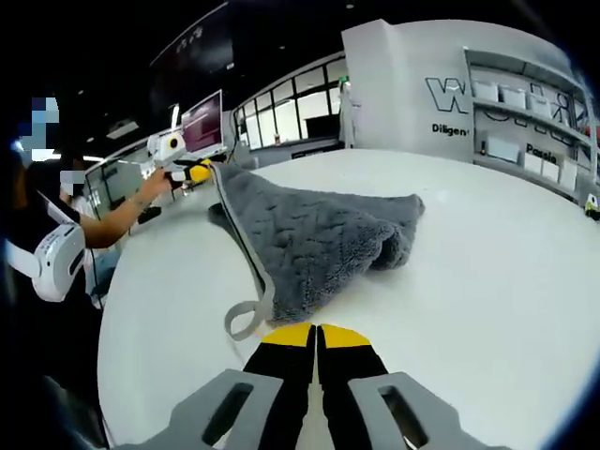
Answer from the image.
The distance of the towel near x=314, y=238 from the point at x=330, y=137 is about 285.2 cm.
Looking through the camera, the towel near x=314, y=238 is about 18.4 cm away.
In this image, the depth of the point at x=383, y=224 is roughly 16.7 cm.
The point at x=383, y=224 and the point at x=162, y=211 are 68.4 cm apart.
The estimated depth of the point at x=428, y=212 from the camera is 28.4 cm.
